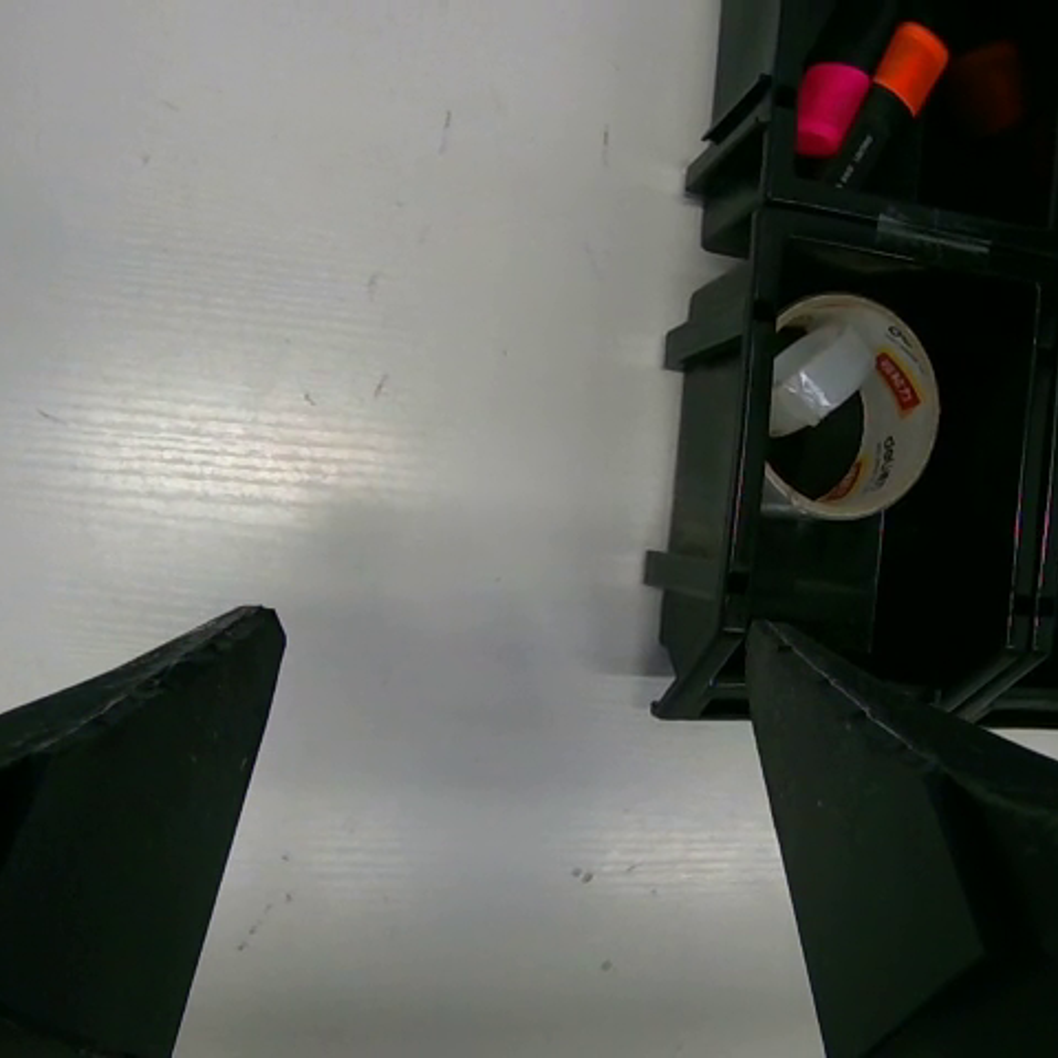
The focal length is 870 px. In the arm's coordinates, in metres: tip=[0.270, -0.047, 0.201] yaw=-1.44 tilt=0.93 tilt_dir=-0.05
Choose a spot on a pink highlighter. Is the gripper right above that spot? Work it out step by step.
Pink highlighter: pixel (843, 60)
Going straight down, the gripper lands at: (408, 590)
Error right in the picture ≈ 0.170 m
Error up in the picture ≈ 0.218 m
Picture right, in the arm's axes = (cos(yaw), sin(yaw)) = (cos(-1.44), sin(-1.44)) = (0.130, -0.991)
Picture up, in the arm's axes = (-sin(yaw), cos(yaw)) = (0.991, 0.130)
Move = error right · picture right + error up · picture up = 0.170 · (0.130, -0.991) + 0.218 · (0.991, 0.130) = (0.238, -0.140) m
Target = tip + move = (0.270, -0.047) + (0.238, -0.140) = (0.508, -0.187) m
Length of the move = √(0.238² + (-0.140)²) = 0.276 m
Lined up (within 0.02 m)? 0.276 ≥ 0.02, so no
